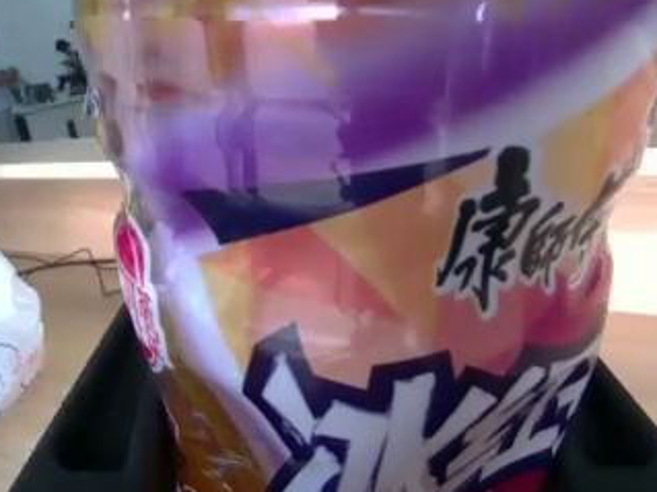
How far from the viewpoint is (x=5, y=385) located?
20.95 inches

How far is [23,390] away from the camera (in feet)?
1.802

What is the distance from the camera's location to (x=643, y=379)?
0.429 meters

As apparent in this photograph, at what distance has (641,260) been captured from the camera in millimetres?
479
